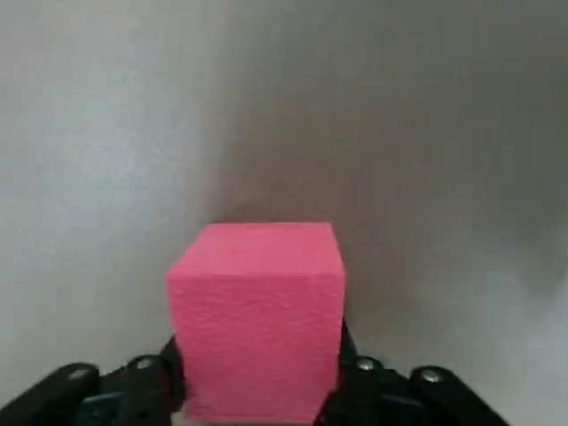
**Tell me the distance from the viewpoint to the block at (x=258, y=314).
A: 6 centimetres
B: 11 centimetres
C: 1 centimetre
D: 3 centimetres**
B

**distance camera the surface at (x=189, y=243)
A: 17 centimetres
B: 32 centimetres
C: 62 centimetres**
A

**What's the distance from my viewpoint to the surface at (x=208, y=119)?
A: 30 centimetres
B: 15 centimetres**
B

